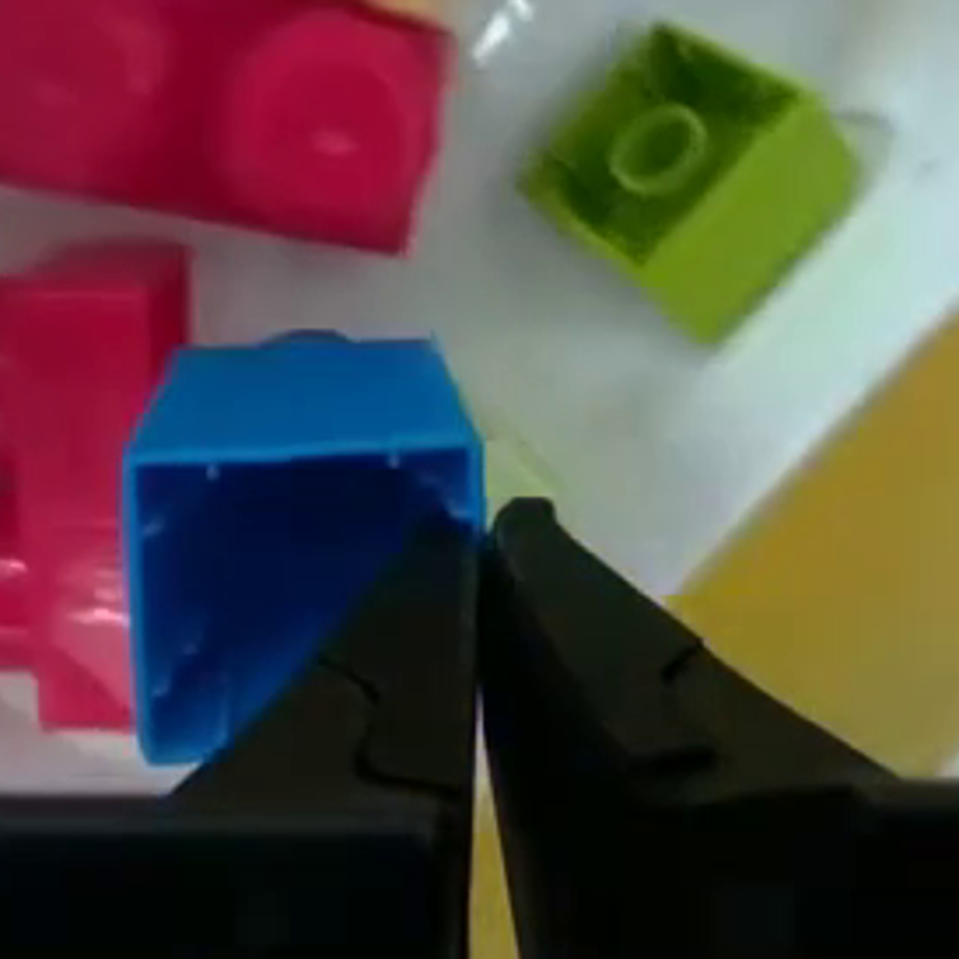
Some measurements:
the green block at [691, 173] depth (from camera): 14.7 centimeters
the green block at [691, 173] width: 3.7 centimeters
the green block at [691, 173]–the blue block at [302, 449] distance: 7.2 centimeters
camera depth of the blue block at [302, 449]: 10.5 centimeters
